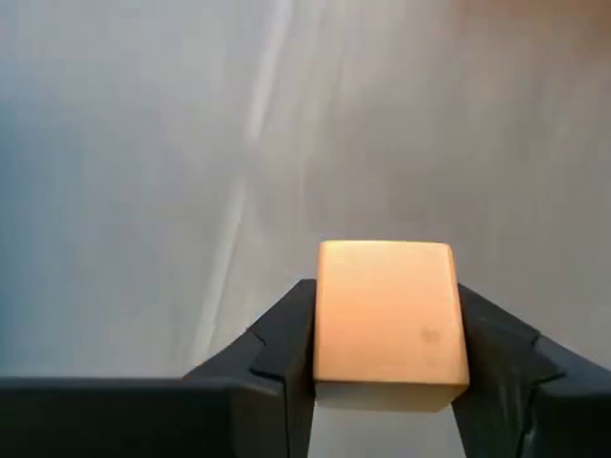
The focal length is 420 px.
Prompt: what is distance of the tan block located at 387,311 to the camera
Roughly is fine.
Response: 8 centimeters.

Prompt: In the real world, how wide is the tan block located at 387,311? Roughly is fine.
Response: 3 centimeters.

